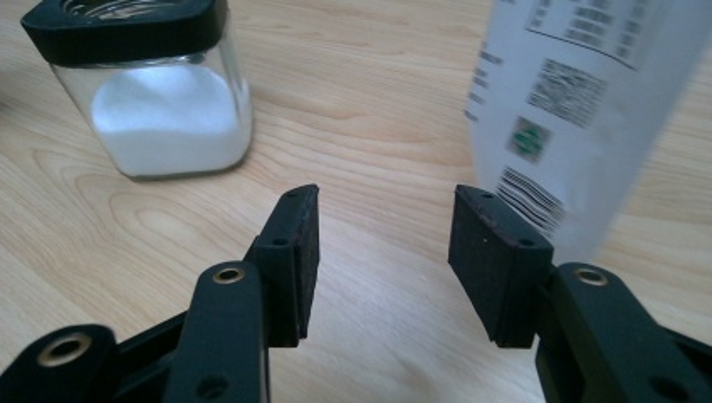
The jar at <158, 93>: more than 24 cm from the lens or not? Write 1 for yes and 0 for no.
0
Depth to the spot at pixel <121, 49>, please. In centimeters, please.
14.2 cm
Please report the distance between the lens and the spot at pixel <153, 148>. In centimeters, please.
17.7 cm
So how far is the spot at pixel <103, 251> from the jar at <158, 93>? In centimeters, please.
7.6 cm
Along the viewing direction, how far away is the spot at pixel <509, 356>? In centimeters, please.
12.8 cm
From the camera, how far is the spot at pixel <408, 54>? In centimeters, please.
29.6 cm
